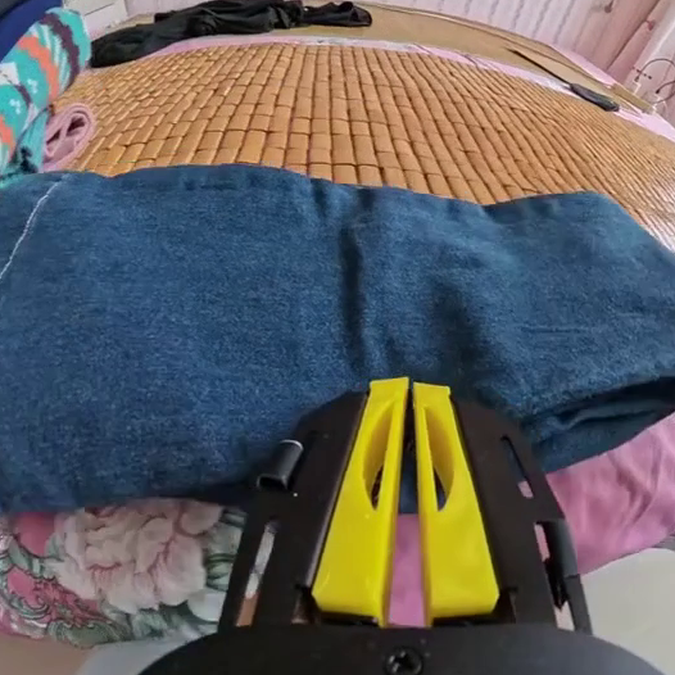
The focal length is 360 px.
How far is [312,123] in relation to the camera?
0.424 meters

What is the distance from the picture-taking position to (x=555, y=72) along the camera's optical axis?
0.865 m

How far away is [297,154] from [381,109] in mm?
195

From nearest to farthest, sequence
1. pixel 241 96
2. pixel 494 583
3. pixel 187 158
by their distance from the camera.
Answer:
pixel 494 583, pixel 187 158, pixel 241 96

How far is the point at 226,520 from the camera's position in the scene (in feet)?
0.588

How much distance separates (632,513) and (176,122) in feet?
2.129

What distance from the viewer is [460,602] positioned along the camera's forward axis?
0.052 metres

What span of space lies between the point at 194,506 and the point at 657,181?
34.08 inches

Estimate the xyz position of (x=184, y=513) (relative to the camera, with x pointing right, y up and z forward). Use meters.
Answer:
(-0.089, -0.093, 0.179)

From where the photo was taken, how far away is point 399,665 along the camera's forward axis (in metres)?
0.042

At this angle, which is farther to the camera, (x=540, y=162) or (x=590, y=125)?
(x=590, y=125)

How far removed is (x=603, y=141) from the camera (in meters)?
0.550

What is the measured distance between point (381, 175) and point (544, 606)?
15.06 inches

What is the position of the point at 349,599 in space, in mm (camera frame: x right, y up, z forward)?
(0, -48, 56)

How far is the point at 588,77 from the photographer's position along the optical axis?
990 millimetres

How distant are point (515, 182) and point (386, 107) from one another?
0.747 ft

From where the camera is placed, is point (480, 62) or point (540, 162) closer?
point (540, 162)

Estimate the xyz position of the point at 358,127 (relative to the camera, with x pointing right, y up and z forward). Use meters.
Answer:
(0.016, 0.268, 0.427)

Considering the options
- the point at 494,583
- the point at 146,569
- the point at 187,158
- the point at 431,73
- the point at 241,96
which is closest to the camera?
the point at 494,583

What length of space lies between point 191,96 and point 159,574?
60.3 cm

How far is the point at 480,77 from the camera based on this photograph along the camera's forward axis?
647 millimetres

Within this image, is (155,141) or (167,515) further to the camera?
(155,141)

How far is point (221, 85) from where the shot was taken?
1.670ft
